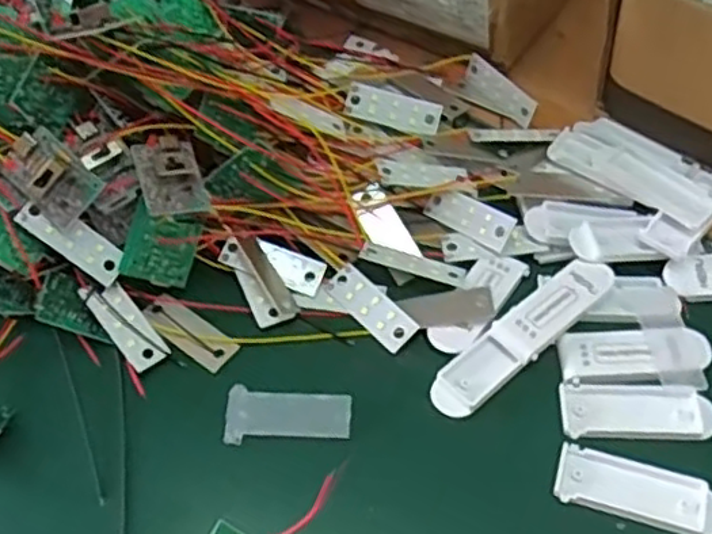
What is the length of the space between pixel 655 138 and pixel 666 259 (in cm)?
7.3

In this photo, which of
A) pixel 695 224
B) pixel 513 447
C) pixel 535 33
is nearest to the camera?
pixel 513 447

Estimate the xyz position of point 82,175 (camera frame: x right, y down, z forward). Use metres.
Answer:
(-0.109, -0.036, 0.321)

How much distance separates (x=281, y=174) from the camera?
0.345 metres

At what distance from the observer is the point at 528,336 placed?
0.320 m

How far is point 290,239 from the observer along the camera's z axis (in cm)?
36.0

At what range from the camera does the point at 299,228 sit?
14.26 inches

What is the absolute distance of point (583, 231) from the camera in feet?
1.125

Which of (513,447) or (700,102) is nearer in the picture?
(513,447)

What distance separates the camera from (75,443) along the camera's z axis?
1.024ft

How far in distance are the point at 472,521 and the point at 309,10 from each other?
302 mm

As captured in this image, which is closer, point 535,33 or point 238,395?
point 238,395

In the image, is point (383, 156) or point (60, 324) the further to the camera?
point (383, 156)

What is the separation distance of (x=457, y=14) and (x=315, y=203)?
0.416 feet

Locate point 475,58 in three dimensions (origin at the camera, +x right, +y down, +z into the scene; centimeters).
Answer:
(6.0, -10.5, 40.6)

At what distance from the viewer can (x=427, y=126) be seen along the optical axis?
1.264 feet

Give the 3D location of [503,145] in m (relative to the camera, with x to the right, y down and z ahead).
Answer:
(0.071, -0.059, 0.390)

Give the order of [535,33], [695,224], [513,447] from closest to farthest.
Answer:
[513,447] → [695,224] → [535,33]

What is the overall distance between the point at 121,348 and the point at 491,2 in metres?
0.235

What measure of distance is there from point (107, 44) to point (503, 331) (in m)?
0.198

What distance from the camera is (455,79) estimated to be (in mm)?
414

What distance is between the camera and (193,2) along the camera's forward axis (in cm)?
39.0

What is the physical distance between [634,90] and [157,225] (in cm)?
22.3
